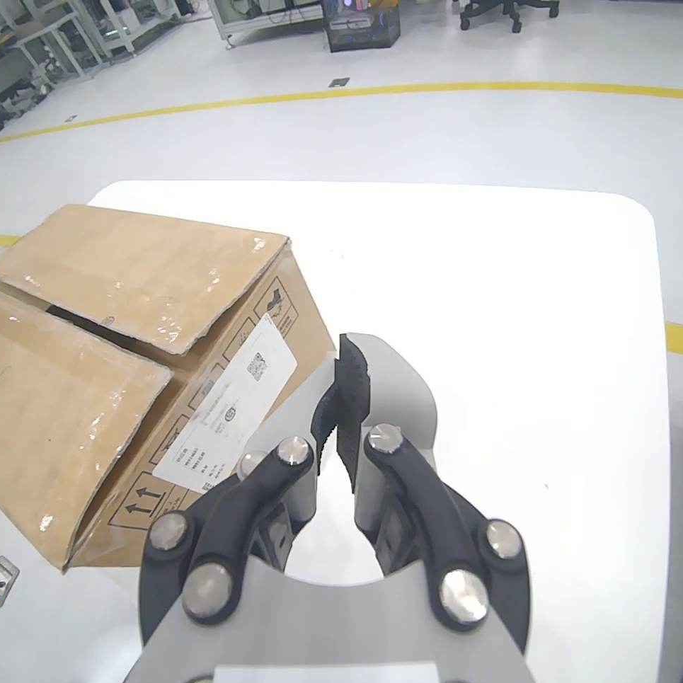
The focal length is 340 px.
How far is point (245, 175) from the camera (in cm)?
173.8
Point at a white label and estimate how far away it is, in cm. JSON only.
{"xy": [206, 450], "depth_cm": 23.9}
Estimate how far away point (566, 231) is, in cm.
39.5
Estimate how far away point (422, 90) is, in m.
1.802
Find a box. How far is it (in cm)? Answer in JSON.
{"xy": [61, 374], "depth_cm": 22.2}
